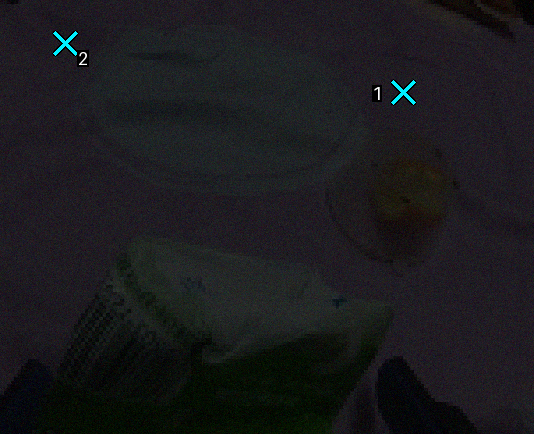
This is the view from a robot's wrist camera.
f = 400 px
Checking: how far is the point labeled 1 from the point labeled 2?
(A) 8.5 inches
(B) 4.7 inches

A

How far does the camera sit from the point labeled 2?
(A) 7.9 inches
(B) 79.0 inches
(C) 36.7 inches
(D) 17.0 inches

A

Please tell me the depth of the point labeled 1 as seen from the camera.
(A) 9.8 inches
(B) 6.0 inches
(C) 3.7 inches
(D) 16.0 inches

A

